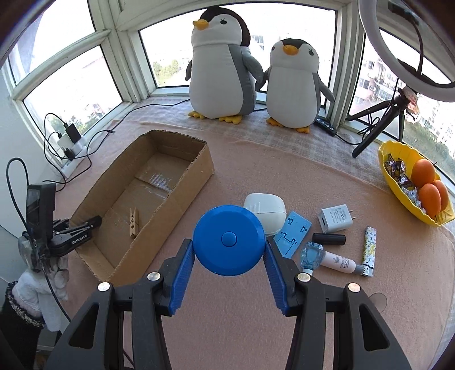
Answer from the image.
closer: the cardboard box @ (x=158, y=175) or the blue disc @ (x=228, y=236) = blue disc
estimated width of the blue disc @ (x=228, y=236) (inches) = 1.9
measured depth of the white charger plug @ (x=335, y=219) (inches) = 8.6
